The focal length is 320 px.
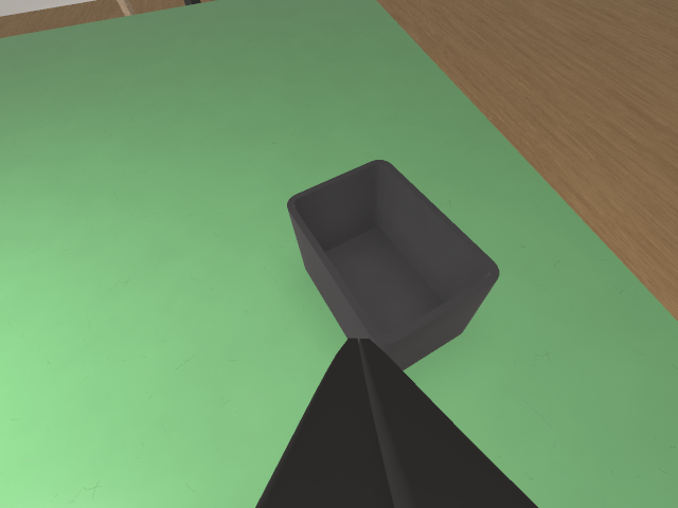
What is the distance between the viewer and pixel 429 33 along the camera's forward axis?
235.7 cm

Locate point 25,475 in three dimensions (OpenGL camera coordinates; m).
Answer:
(-0.227, -0.161, -0.232)

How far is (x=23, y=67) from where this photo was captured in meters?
0.641

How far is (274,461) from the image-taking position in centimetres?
22.6

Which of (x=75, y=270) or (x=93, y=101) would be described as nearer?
(x=75, y=270)

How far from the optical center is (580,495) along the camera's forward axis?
204mm

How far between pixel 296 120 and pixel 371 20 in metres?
0.357

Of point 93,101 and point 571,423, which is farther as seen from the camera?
point 93,101

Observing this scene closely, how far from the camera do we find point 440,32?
2.355 meters

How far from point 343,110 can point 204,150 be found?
0.206 metres

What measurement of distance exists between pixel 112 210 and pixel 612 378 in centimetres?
52.0

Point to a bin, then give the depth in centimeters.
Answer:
[390,261], 31.1 centimeters

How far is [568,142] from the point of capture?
1565mm

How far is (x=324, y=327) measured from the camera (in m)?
0.281

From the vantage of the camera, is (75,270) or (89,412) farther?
(75,270)

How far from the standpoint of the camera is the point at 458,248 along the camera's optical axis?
22.7 cm

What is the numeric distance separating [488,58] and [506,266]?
234.0 cm

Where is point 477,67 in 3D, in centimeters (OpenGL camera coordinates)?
(87.6, 118.5, -203.3)
